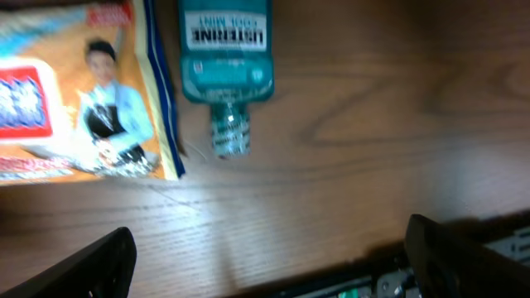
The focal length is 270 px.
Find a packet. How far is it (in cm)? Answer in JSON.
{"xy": [89, 112], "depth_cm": 16.5}
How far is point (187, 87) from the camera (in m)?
0.190
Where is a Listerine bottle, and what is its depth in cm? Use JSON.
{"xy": [227, 69], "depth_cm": 18.8}
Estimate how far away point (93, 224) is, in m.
0.230
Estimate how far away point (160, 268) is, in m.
0.255
